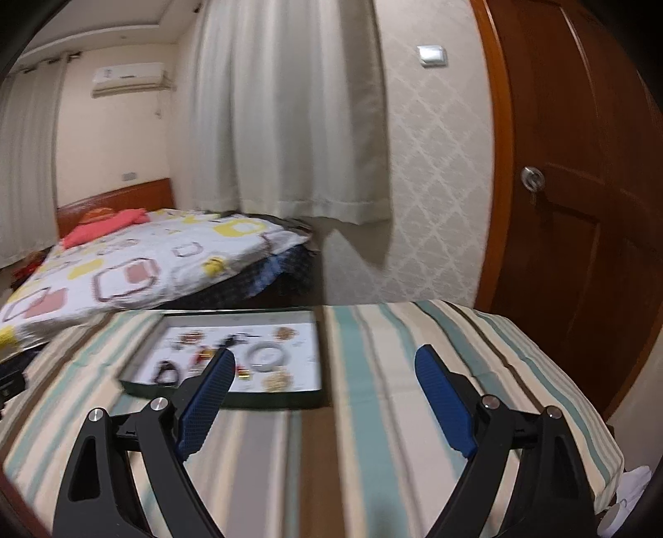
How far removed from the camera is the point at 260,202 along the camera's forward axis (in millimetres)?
1150

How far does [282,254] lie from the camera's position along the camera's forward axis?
3.198 feet

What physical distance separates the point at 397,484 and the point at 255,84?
1402 millimetres

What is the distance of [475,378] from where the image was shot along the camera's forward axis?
1.060 ft

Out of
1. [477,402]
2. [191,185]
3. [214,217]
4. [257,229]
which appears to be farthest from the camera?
[191,185]

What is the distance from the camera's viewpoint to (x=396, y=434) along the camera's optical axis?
260 mm

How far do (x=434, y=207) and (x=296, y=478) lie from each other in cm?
77.4

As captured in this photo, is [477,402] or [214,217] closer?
[477,402]

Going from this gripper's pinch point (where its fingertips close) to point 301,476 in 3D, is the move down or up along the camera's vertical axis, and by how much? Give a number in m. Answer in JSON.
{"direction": "down", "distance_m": 0.171}

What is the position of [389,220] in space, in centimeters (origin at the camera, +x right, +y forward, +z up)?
(22.9, 84.3, 21.9)

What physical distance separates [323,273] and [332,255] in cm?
11.1

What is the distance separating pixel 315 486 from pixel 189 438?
0.716 ft

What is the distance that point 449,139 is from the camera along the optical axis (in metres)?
0.599

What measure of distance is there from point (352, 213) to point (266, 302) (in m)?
0.587

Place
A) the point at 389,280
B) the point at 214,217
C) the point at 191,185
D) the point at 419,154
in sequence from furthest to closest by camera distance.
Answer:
the point at 191,185, the point at 214,217, the point at 389,280, the point at 419,154

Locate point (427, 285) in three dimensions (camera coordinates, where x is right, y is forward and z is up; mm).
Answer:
(359, 831, -5)

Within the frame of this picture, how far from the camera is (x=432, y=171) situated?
26.70 inches

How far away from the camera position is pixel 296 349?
418 mm

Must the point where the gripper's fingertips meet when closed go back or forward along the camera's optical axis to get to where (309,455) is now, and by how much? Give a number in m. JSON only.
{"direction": "forward", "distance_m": 0.111}

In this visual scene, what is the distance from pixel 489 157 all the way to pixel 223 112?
1294mm

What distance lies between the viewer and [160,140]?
201.7 cm

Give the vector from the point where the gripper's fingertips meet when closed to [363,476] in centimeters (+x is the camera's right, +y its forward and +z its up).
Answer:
(4.1, 8.3, -16.9)

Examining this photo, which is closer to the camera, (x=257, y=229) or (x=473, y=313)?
(x=473, y=313)

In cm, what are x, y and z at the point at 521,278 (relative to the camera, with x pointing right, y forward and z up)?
(60.2, 60.3, 1.7)

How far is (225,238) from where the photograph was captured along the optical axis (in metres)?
0.968

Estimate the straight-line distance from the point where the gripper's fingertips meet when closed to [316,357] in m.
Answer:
0.255

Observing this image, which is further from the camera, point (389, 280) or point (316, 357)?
point (389, 280)
